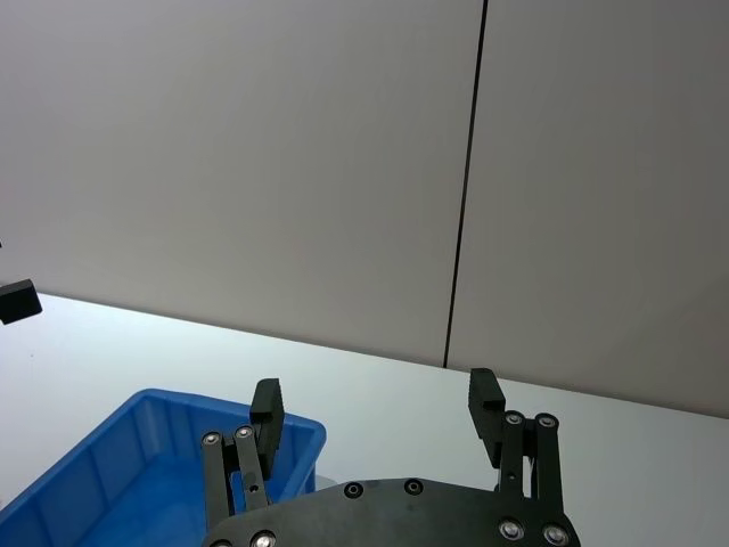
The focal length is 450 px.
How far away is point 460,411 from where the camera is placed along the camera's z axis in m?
0.501

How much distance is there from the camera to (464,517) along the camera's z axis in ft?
0.317

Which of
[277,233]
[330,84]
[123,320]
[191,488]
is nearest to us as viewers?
[191,488]

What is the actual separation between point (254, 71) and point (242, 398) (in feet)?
1.231

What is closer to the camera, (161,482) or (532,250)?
(161,482)

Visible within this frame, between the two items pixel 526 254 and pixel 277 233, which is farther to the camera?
pixel 277 233

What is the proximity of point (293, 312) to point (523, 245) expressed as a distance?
31.5 centimetres

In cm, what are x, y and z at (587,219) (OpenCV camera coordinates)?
(23.6, -5.7, 46.8)

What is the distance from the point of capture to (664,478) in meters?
0.423

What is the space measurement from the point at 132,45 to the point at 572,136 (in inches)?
20.48

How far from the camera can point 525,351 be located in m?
0.547

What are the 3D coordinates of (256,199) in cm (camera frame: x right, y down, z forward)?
(-13.5, -9.5, 57.6)

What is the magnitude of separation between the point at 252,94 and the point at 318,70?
8.8 cm

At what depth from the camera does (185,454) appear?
1.355ft

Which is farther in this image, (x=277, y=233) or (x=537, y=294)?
(x=277, y=233)

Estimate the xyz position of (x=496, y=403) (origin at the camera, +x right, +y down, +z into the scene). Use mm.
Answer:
(45, 44, 151)

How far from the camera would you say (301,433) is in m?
0.369

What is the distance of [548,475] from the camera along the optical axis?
0.406 ft

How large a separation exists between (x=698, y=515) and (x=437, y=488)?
16.82 inches

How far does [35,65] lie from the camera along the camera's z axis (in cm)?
59.5

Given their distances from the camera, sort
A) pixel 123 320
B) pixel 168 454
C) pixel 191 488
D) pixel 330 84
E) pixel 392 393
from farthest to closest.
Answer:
pixel 123 320 > pixel 392 393 > pixel 330 84 > pixel 168 454 > pixel 191 488

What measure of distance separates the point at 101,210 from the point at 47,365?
232 millimetres

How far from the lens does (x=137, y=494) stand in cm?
38.3
